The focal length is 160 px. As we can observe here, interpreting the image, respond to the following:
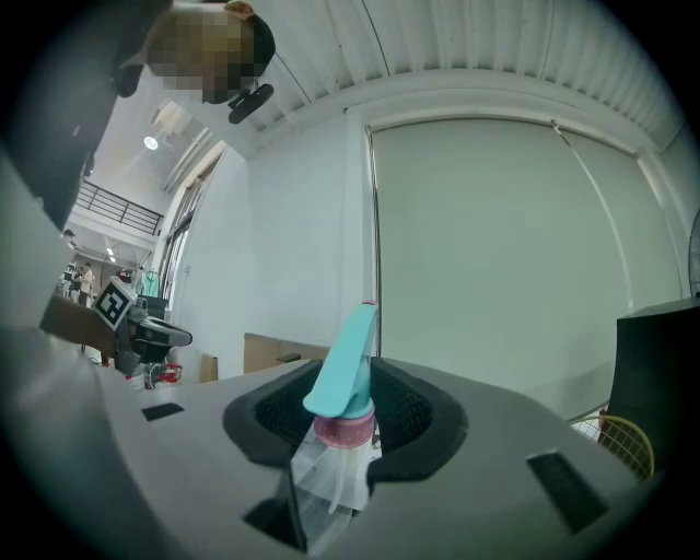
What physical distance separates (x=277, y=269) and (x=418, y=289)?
0.77 meters

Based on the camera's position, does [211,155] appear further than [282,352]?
Yes

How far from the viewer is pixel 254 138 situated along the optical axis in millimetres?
1313

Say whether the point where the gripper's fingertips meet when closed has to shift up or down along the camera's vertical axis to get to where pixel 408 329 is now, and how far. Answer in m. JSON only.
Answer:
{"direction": "down", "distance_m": 0.207}

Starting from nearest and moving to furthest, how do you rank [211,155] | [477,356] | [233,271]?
[477,356] < [233,271] < [211,155]

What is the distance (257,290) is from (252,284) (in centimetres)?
7.1

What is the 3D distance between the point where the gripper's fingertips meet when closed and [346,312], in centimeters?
56.0

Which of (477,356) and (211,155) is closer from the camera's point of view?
(477,356)

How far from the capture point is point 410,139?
96.8 centimetres

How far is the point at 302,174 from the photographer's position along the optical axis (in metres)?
1.02

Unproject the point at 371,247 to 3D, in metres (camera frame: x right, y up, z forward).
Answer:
(0.116, 0.132, 0.768)

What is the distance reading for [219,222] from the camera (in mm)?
1356

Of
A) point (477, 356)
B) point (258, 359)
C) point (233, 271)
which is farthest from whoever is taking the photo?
point (233, 271)

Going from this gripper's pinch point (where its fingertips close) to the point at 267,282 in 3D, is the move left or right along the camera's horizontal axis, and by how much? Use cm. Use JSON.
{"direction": "left", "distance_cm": 45.8}

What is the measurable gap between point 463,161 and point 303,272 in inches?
47.10

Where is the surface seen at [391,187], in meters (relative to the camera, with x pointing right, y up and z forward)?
(0.275, 0.547, 0.935)

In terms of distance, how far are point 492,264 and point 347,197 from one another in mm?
799

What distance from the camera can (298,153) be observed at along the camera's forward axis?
3.644 feet

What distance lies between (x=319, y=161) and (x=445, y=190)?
0.83 m

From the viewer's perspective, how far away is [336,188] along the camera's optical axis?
2.867ft

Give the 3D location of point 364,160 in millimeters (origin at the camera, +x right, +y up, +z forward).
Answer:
(108, 689, 865)

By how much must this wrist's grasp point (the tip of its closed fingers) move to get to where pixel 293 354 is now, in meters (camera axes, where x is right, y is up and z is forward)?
(-0.214, -0.279, 0.526)

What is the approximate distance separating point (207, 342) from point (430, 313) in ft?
5.27

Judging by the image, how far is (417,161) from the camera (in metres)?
0.91

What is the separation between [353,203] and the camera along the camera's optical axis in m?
0.77

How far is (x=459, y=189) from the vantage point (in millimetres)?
773

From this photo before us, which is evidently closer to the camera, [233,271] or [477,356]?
[477,356]
